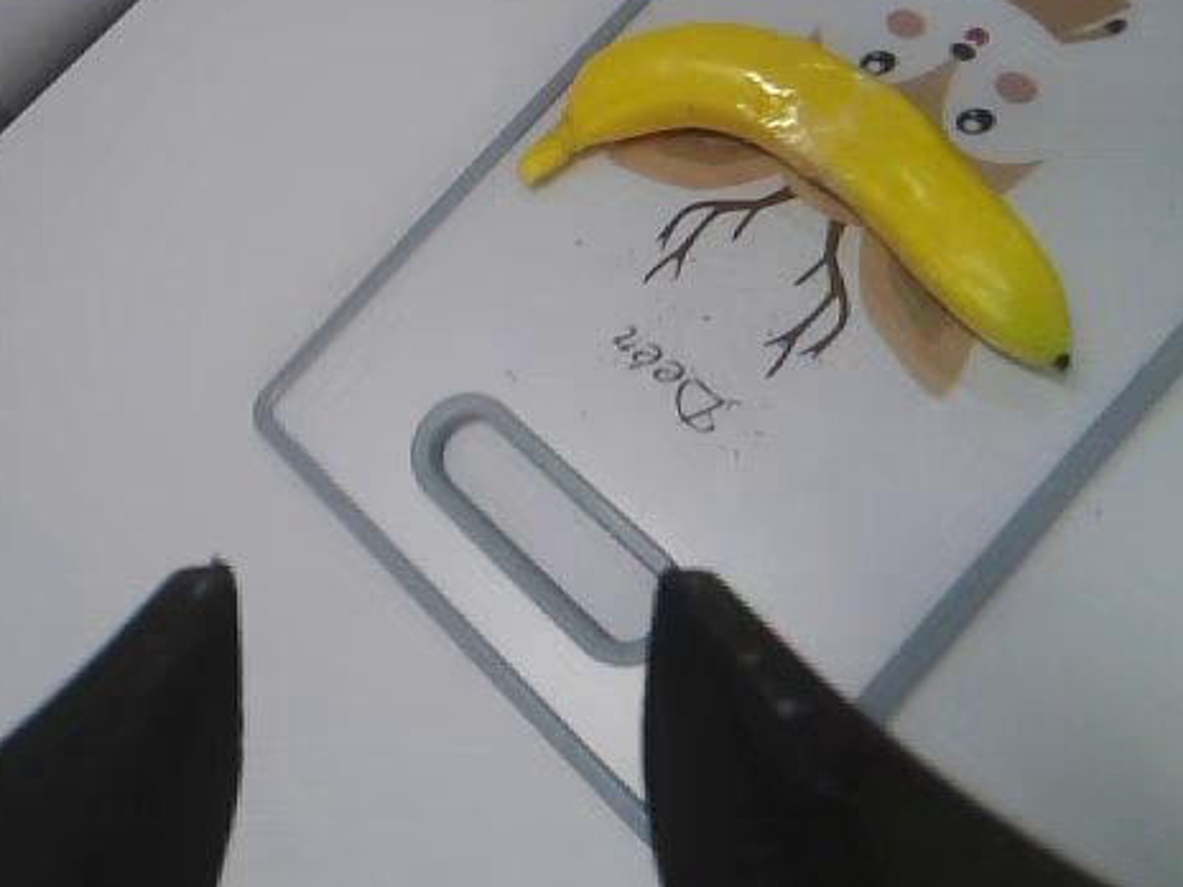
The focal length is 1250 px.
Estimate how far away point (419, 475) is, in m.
0.438
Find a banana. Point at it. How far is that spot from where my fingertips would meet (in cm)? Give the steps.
Where the fingertips would meet: at (440, 669), depth: about 12.0 cm
Banana: at (776, 90), depth: about 41.1 cm
Forward = object depth - fingertip depth = 41.1 - 12.0 = 29.1 cm
Right of the fingertips: about 11.5 cm
Down from the fingertips: about -11.1 cm
Straight-line distance = sqrt(forward^2 + right^2 + down^2) = sqrt(29.1^2 + 11.5^2 + (-11.1)^2) = 33.2 cm
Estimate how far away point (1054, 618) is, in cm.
36.9
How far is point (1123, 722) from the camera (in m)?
0.354
